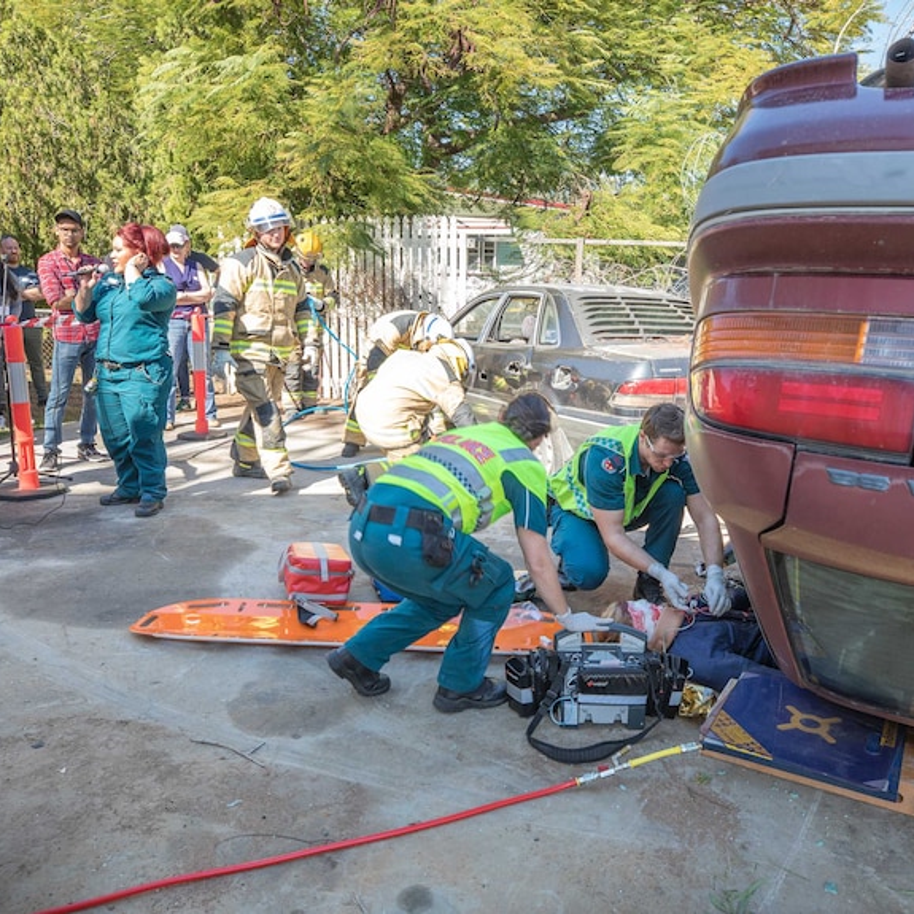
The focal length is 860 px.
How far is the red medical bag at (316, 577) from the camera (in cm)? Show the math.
Opposite edges: (278, 573), (354, 573)
Real size ≈ 33.5 cm
Size in pixels = 354 - 278 = 76 px
Depth = focal length * real size / size in pixels = 860 * 33.5 / 76 = 379.1 cm
